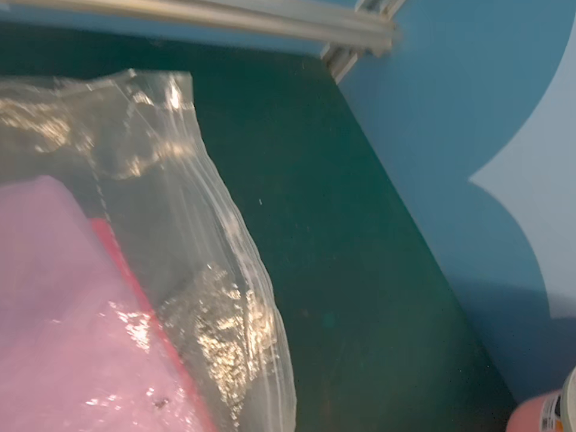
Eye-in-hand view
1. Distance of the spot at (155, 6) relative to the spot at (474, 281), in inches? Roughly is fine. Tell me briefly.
About 19 inches.
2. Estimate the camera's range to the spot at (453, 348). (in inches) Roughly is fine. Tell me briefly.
About 18 inches.
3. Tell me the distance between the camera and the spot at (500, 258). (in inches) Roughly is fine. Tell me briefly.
It's about 21 inches away.
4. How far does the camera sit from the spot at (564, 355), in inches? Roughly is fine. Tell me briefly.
That's 19 inches.
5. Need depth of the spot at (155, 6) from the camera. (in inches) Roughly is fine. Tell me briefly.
Looks like 14 inches.
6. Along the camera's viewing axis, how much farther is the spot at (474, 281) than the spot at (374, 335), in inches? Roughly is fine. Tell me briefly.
Looks like 6 inches.
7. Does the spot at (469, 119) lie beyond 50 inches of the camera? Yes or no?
no
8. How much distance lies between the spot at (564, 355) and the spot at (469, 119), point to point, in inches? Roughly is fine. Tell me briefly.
Somewhere around 13 inches.
